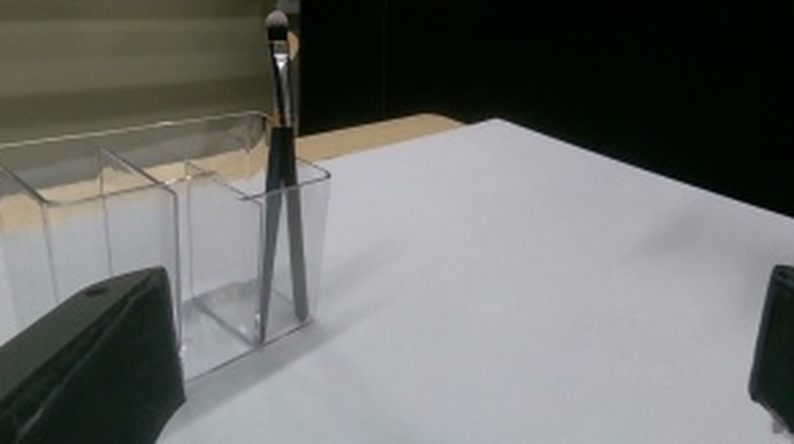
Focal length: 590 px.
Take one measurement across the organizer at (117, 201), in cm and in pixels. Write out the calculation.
Real size ≈ 13.2 cm
Edge pixels: (9, 273), (323, 230)
Size in pixels = √((323 − 9)² + (273 − 230)²) = 317 px
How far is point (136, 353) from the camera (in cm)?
7.9
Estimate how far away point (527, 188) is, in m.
0.551
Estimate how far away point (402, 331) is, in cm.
32.8
